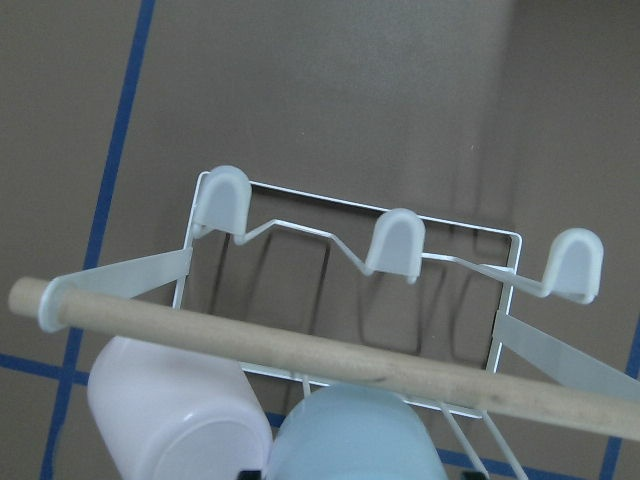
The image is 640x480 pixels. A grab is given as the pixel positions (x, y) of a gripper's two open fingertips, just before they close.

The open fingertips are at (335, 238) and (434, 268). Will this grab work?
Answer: Yes

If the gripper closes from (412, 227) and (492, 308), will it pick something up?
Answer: No

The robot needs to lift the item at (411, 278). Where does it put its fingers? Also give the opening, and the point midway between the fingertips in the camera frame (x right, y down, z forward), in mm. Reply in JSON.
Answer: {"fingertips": [[338, 233], [435, 251]], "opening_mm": 43, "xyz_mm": [29, 2, 204]}

